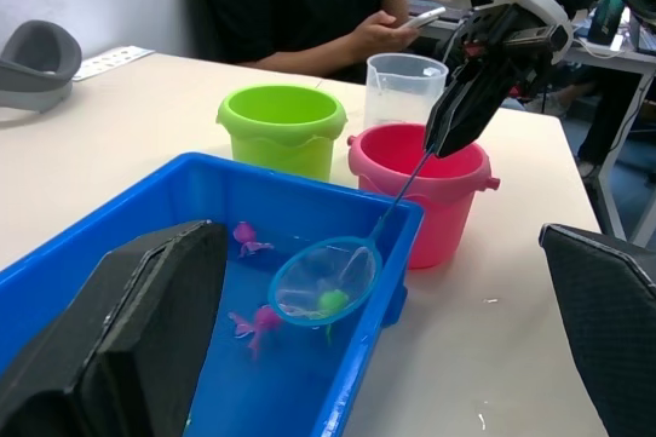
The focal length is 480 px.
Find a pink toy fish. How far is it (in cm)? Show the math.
Location: (245, 235)
Edges: (246, 222), (256, 251)
Size in pixels = √((256 - 246)² + (251 - 222)²) = 31 px
Actual size ≈ 2.6 cm
Distance = focal length × actual size / size in pixels = 480 × 2.6 / 31 = 40.3 cm
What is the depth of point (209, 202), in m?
0.392
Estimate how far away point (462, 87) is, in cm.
31.9
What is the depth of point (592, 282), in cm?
8.2
